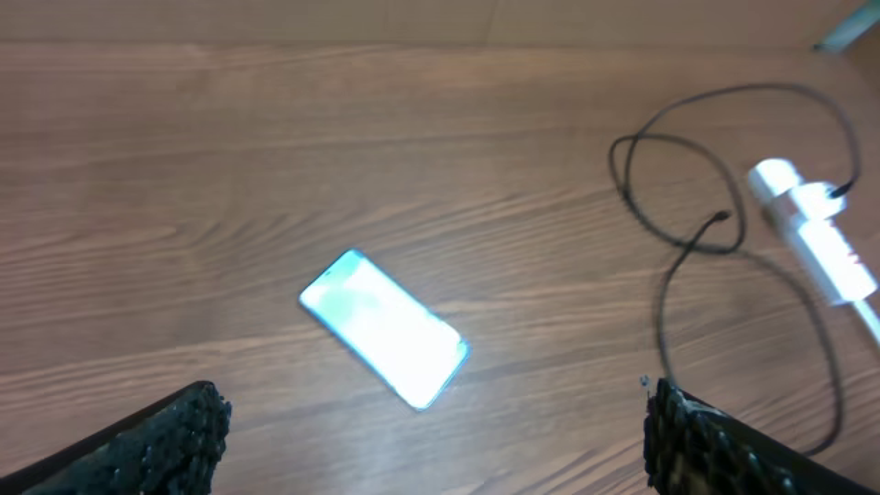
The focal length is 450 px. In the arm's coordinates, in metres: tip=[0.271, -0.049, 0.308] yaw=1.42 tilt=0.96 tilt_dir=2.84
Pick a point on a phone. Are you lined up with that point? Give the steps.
Phone: pixel (402, 338)
Going straight down, the gripper lands at: (358, 464)
Gap right in the picture ≈ 0.030 m
Gap up in the picture ≈ 0.107 m
Picture right, in the arm's axes = (cos(yaw), sin(yaw)) = (cos(1.42), sin(1.42)) = (0.150, 0.989)
Picture up, in the arm's axes = (-sin(yaw), cos(yaw)) = (-0.989, 0.150)
Move = gap right × picture right + gap up × picture up = 0.030 × (0.150, 0.989) + 0.107 × (-0.989, 0.150) = (-0.101, 0.046) m
New position = tip + move = (0.271, -0.049) + (-0.101, 0.046) = (0.170, -0.003) m
Distance to move = √((-0.101)² + 0.046²) = 0.111 m
Lined up (within 0.02 m)? 0.111 ≥ 0.02, so no
